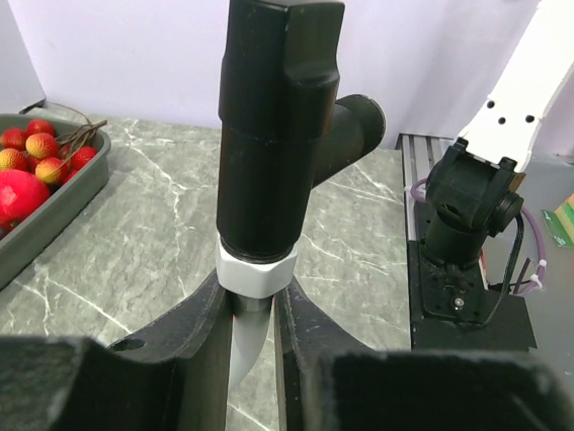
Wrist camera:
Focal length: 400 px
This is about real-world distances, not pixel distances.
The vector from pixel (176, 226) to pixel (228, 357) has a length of 44cm.
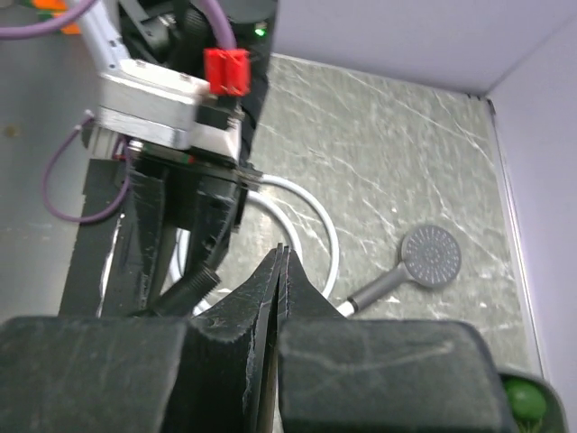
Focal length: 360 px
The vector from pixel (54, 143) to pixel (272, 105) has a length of 39cm.
